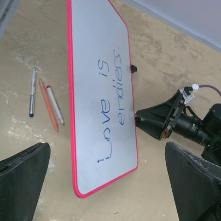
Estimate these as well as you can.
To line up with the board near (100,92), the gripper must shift left.
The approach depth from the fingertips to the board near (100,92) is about 204 millimetres.
